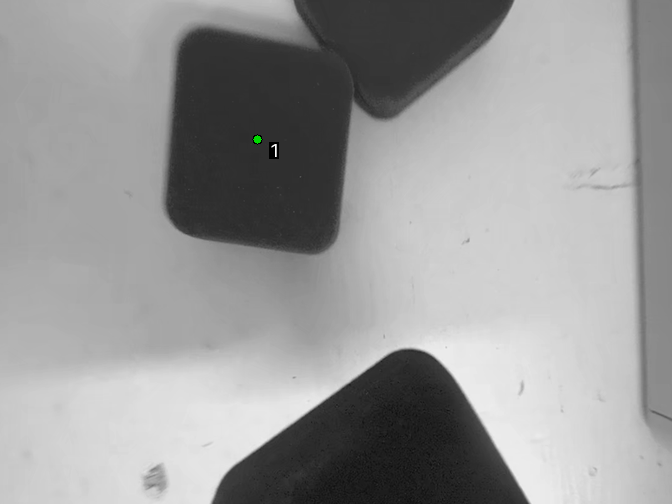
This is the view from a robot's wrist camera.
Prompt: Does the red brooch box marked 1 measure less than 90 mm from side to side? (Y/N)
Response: Y

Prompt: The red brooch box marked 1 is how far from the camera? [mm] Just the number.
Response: 132

